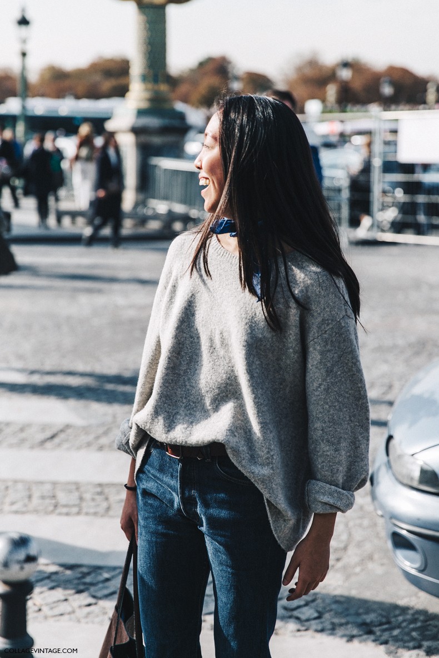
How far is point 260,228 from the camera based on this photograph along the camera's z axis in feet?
5.96

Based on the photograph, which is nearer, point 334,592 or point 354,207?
point 334,592

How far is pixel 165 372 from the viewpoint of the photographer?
190 cm

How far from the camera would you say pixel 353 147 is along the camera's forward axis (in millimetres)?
25920

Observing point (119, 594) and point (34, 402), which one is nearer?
point (119, 594)

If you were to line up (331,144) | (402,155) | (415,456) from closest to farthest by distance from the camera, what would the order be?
(415,456), (402,155), (331,144)

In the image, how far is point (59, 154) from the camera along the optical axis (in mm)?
21374

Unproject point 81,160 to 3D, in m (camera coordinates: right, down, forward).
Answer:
(-2.77, -3.38, 16.80)

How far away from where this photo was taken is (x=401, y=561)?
10.0 ft

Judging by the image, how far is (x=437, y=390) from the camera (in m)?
3.41

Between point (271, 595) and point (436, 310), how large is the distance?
8118 mm

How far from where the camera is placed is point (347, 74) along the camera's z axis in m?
41.2

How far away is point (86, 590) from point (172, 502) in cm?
170

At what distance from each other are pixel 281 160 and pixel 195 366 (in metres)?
0.49

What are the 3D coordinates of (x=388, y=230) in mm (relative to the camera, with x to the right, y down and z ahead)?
(3324, -1944, 16515)

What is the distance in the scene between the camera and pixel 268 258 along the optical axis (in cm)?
180

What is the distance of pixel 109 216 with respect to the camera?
13913mm

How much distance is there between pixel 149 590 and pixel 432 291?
31.1 ft

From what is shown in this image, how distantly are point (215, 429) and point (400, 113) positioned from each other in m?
13.8

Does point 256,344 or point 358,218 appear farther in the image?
point 358,218

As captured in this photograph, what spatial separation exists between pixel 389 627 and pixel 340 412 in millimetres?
1691

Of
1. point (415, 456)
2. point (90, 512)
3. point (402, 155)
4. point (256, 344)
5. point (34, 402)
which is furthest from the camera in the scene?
point (402, 155)

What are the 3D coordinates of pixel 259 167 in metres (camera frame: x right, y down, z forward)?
(0.08, -0.34, 1.79)
